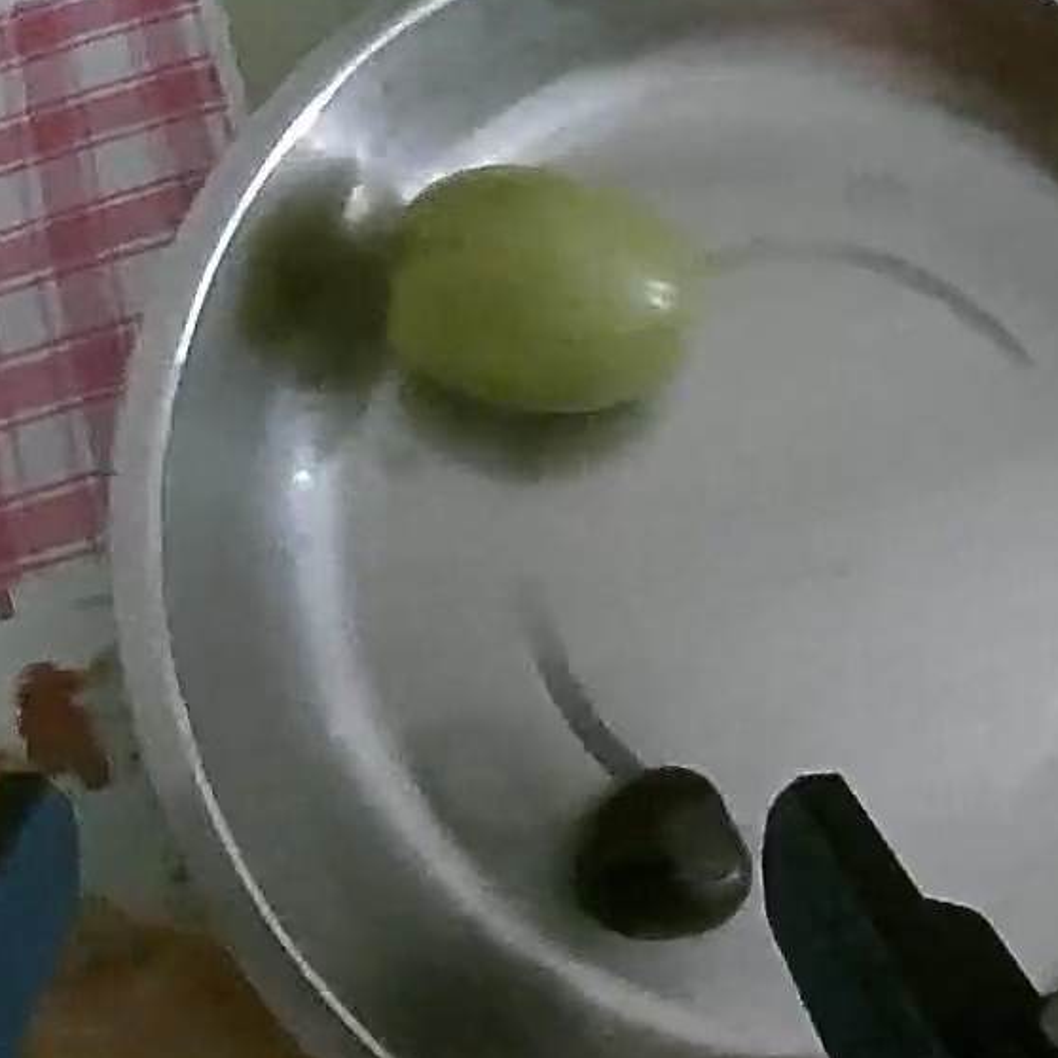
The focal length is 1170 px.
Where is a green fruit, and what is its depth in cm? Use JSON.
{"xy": [528, 287], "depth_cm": 16.9}
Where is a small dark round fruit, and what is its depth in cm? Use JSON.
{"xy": [664, 867], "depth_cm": 16.4}
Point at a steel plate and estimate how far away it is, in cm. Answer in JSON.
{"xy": [1011, 499], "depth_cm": 19.5}
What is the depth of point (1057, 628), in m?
0.189
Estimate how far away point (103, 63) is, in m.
0.219
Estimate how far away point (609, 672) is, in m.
0.188
